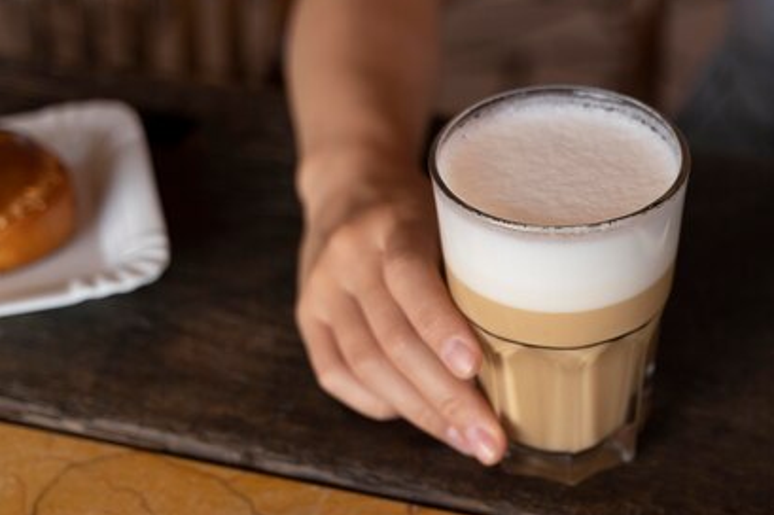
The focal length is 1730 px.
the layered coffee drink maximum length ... 0.13m
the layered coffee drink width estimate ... 0.07m
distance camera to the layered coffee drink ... 0.53m
